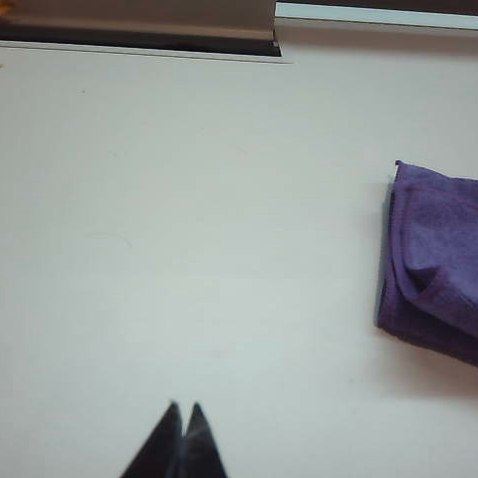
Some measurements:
whats the distance to the cloth at (x=464, y=269) from the gripper fingers
In inches, please. Answer in JSON.
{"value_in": 8.9}

